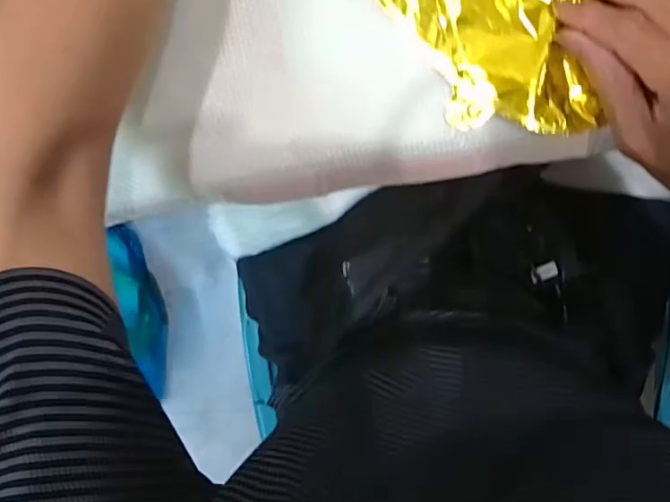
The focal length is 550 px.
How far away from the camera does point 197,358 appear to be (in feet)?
3.446

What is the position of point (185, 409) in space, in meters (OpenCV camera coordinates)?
(-0.313, 0.328, 1.087)

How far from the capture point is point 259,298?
0.545 m

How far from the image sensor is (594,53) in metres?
0.224

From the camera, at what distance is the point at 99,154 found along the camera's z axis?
0.719ft

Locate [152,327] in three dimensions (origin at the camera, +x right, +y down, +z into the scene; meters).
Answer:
(-0.349, 0.146, 1.008)

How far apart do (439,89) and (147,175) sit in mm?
171

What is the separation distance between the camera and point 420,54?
10.14 inches

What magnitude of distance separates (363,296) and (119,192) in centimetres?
22.0

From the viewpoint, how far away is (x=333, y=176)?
0.970ft

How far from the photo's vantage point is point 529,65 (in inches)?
9.70

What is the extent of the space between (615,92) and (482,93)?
0.215ft

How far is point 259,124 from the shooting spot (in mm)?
285

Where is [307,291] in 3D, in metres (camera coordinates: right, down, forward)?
(-0.025, 0.036, 0.485)

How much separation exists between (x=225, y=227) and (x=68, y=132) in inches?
12.75

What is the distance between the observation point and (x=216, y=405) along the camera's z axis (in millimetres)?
1073
